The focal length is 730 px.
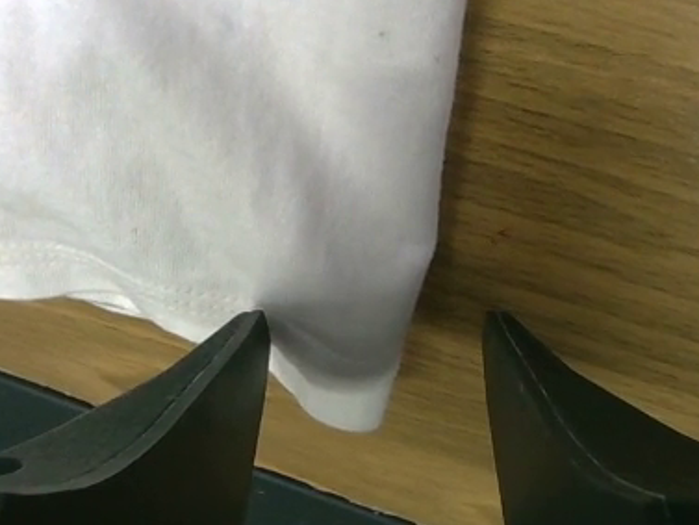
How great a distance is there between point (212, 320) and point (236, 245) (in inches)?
0.93

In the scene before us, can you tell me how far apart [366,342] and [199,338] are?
39 millimetres

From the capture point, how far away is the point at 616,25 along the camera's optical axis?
10.6cm

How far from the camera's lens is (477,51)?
0.381ft

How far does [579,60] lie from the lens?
111 millimetres

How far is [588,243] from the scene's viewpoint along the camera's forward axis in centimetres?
13.1

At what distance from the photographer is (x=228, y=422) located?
0.397 ft

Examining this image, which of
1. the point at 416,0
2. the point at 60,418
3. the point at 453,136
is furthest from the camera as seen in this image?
the point at 60,418

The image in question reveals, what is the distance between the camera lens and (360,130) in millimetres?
122

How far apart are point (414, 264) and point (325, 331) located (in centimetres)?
2.5

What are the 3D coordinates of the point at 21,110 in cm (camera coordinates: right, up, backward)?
(-5.7, 2.6, -12.9)

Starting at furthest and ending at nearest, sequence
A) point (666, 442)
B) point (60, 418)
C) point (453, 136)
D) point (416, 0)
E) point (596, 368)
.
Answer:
point (60, 418), point (596, 368), point (453, 136), point (416, 0), point (666, 442)

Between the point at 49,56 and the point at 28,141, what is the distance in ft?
0.055

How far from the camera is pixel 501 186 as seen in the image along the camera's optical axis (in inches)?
5.10

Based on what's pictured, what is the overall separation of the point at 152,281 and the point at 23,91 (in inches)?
1.70

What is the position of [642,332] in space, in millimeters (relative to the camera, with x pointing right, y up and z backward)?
(57, -14, -138)

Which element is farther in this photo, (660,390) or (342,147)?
(660,390)

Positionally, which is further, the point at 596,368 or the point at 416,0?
the point at 596,368

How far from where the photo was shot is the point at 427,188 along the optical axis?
0.416ft

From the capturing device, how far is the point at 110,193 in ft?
0.447

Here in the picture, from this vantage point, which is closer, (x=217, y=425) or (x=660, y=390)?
(x=217, y=425)

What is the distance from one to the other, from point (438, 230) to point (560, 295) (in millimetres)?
27

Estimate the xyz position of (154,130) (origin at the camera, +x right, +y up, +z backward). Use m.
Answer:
(-0.034, 0.023, -0.128)
